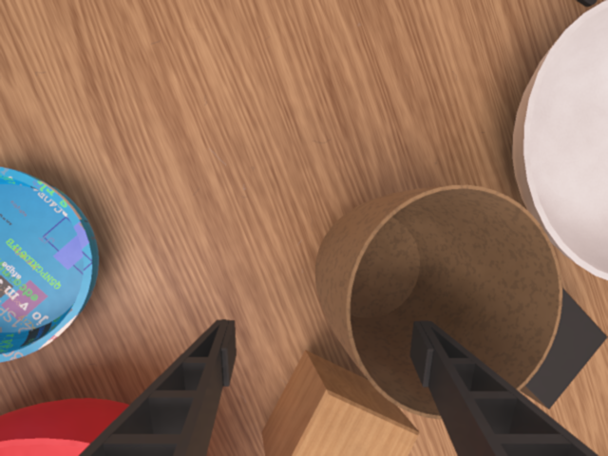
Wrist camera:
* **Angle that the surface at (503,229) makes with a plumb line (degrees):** 1
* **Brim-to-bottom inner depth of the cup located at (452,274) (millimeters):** 84
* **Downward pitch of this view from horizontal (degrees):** 79
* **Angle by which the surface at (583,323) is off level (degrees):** 0
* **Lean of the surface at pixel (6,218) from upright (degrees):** 90
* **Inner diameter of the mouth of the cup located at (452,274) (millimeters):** 76
